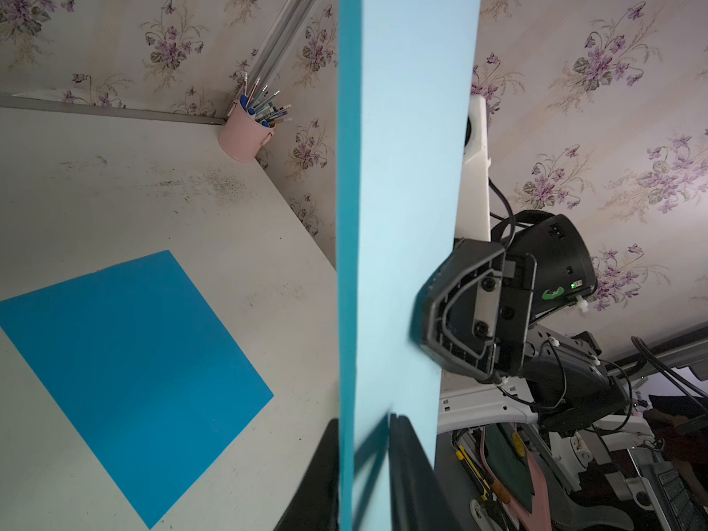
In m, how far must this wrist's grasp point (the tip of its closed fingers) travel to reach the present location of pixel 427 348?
0.037

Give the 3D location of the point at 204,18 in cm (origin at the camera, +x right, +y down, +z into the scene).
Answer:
(-29.7, -46.5, 61.0)

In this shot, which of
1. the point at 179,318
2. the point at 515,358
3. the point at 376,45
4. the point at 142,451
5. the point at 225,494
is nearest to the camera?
the point at 376,45

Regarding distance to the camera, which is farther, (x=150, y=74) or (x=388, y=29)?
(x=150, y=74)

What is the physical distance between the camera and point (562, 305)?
0.217 metres

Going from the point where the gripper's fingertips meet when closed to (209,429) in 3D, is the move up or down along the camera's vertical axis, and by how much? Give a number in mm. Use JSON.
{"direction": "down", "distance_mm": 170}

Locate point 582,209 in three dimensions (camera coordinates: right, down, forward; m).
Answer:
(0.467, -0.108, 0.578)

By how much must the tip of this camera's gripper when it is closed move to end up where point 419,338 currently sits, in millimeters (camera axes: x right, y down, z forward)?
(20, -23, 17)

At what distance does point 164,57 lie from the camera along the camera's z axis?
62.4 centimetres

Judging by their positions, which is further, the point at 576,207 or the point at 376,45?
the point at 576,207

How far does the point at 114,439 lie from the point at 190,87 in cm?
68.4

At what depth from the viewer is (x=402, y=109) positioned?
0.066 meters

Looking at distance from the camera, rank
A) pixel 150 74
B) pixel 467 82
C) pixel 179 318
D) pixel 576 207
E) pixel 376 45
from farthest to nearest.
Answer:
1. pixel 150 74
2. pixel 576 207
3. pixel 179 318
4. pixel 467 82
5. pixel 376 45

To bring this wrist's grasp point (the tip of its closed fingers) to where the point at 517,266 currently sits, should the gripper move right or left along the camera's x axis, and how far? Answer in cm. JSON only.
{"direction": "right", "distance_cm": 9.5}

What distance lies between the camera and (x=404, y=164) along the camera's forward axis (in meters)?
0.072

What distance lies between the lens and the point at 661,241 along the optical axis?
0.534 m

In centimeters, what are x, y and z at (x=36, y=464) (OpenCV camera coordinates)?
(-32.2, 19.0, 32.4)

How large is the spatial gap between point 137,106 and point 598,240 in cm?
101.0

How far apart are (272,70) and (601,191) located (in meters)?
0.799

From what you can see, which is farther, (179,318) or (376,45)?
(179,318)

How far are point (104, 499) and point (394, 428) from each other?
0.425 m

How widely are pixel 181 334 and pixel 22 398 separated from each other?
16.7 cm

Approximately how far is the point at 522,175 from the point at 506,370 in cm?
56.4

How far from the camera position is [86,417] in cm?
36.5

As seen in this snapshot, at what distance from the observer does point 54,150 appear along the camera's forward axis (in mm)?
492

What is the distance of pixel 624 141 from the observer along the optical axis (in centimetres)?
52.1

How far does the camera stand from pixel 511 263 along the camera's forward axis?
17.5 cm
